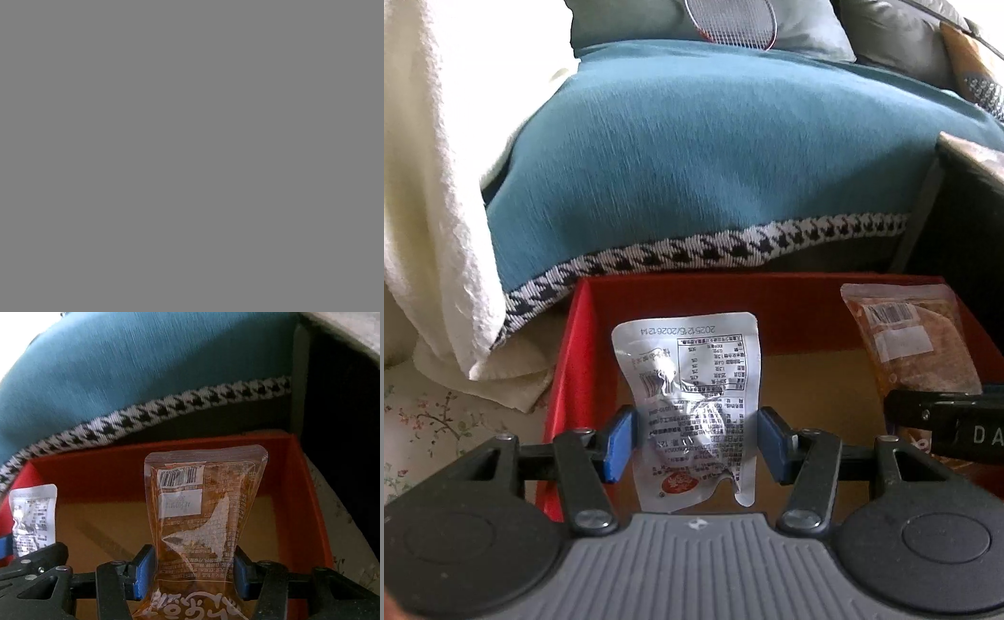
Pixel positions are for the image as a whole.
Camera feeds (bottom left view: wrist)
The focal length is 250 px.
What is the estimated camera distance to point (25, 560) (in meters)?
0.130

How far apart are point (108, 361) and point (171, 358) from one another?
5.5 cm

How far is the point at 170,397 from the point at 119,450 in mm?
69

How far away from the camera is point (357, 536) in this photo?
0.657 ft

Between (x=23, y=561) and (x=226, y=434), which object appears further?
(x=226, y=434)

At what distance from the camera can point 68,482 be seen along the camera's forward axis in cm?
26.4

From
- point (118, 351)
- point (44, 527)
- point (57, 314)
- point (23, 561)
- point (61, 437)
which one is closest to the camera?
point (23, 561)

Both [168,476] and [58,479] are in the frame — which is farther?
[58,479]

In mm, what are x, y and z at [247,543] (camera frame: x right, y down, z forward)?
(51, 67, 211)

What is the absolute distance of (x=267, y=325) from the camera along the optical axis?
20.0 cm

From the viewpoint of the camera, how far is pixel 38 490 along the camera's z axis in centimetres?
17.6

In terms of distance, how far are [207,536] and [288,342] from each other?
19.8cm

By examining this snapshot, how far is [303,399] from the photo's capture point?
0.263m

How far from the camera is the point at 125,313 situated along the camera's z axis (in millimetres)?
197

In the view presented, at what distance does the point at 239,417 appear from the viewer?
27.3cm

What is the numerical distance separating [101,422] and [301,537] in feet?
0.644

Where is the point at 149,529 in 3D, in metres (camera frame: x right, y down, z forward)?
(-0.040, 0.062, 0.244)
